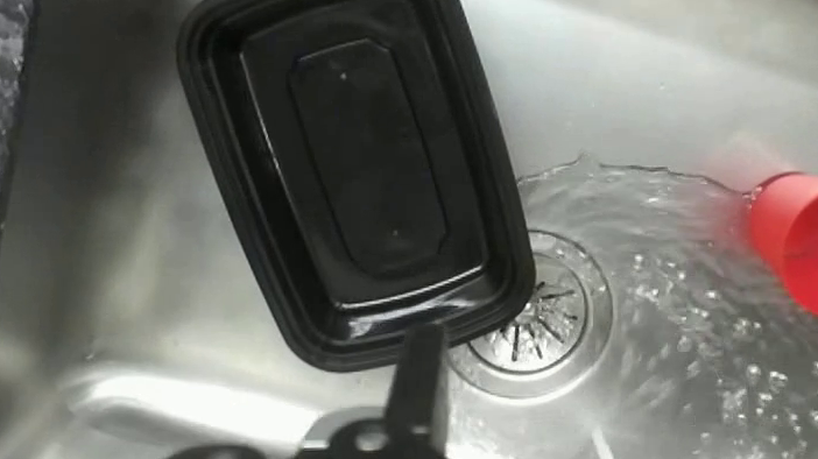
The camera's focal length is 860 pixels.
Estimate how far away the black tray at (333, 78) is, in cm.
45.9
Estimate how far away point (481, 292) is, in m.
0.51
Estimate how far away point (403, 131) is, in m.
0.50
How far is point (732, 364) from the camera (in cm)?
57.5
